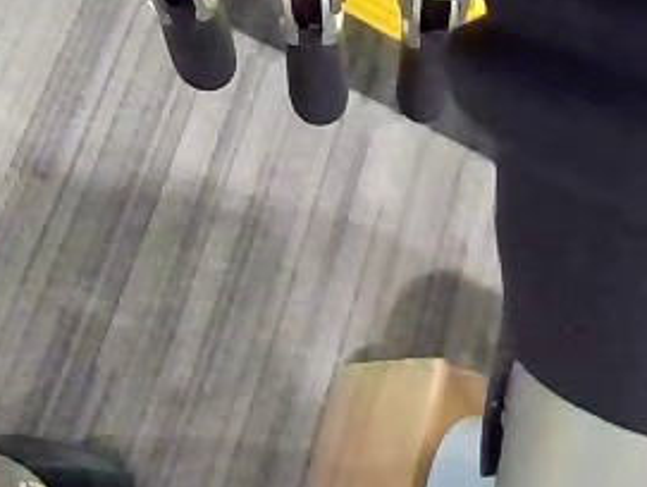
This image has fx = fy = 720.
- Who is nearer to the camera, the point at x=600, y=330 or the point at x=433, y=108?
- The point at x=600, y=330
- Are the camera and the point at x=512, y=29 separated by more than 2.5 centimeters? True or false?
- True
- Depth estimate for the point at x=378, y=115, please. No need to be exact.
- 67 centimeters
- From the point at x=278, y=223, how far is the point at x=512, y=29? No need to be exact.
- 57 centimeters
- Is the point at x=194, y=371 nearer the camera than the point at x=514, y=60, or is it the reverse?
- The point at x=514, y=60
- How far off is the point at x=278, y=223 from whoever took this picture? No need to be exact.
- 63 centimeters
